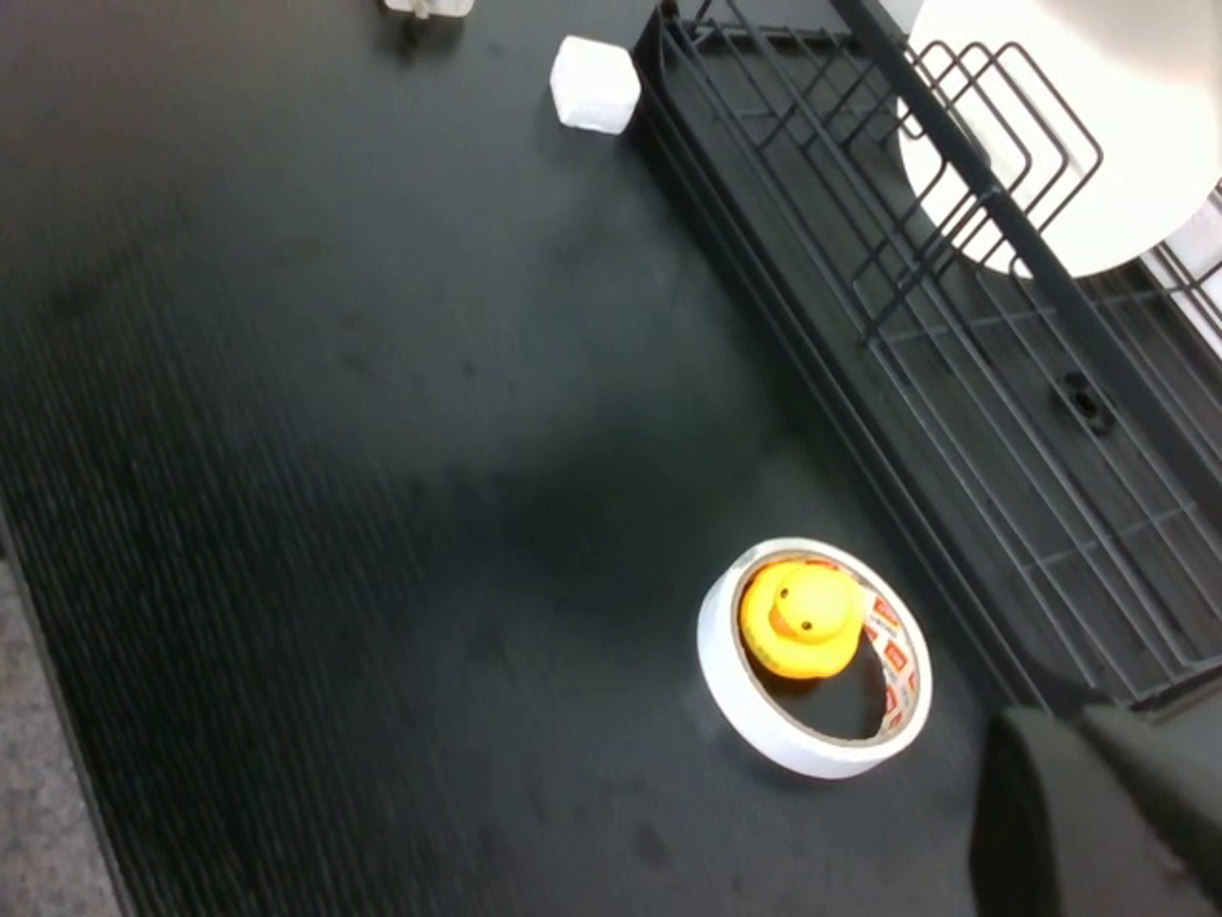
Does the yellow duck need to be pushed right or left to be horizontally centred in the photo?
left
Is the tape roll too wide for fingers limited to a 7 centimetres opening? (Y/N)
Y
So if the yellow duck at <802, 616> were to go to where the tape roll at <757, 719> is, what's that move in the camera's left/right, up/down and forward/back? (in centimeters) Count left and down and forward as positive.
1.8, 3.7, -0.6
